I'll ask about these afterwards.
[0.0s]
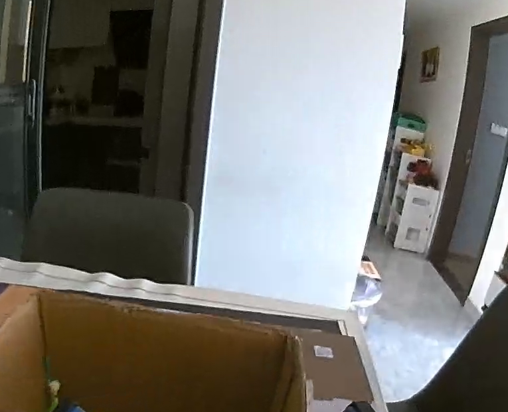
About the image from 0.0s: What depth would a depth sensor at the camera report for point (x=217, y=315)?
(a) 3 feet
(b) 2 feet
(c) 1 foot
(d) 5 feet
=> (b)
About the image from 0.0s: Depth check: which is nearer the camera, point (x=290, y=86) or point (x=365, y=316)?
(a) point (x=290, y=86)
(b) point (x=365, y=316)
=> (a)
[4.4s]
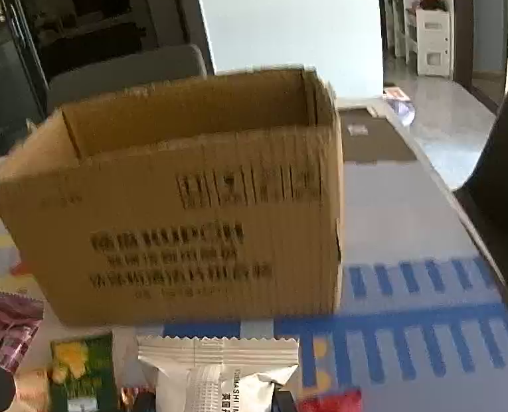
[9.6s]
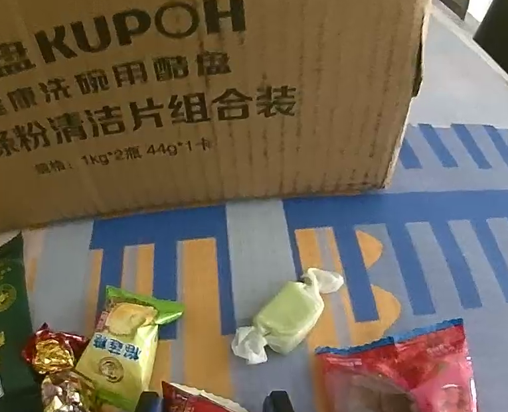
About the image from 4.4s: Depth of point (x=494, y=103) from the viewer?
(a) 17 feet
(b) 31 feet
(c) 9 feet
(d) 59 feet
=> (c)
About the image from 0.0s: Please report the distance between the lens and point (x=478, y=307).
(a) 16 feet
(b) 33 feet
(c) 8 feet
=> (c)
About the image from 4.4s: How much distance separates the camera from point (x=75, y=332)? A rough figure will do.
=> 1 foot
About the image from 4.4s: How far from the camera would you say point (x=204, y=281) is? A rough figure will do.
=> 1 foot
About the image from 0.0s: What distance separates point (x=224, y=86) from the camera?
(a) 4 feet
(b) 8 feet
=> (a)
